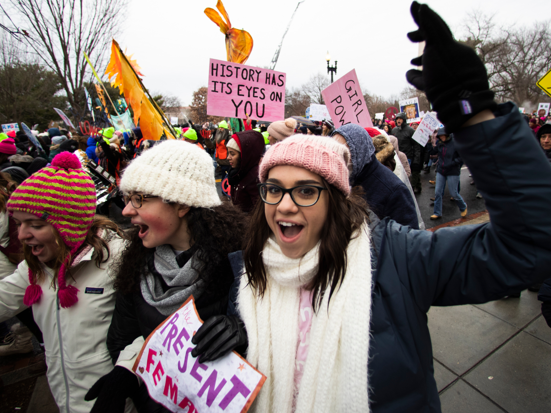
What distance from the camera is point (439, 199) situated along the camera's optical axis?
7035 millimetres

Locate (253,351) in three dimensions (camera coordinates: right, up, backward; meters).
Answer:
(-0.10, -0.63, -1.29)

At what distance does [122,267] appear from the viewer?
1623 mm

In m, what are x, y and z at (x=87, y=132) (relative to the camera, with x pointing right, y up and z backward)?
(-12.76, 5.03, -19.35)

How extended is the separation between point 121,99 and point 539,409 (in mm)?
17210

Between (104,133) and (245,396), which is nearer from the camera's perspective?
(245,396)

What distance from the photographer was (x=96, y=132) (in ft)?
56.2

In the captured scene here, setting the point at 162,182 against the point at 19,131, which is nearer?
the point at 162,182

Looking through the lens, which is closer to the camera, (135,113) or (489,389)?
(489,389)

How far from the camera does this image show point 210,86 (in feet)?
13.0

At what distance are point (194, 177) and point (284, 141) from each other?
587 millimetres

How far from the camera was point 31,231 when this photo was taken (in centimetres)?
165

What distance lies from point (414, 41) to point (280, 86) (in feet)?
12.0

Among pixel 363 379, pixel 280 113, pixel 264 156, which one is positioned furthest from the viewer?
pixel 280 113

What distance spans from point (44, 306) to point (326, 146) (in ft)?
6.23

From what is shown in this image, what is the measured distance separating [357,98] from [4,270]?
459 cm

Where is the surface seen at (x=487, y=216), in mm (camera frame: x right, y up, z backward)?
(4667, -226, -7000)

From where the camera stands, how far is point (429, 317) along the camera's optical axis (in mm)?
3796

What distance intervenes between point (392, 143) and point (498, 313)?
2689 mm

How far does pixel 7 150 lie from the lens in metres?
4.90

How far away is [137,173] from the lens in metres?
1.56

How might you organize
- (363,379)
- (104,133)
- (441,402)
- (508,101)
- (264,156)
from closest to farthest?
(508,101), (363,379), (264,156), (441,402), (104,133)

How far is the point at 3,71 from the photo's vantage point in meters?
12.8
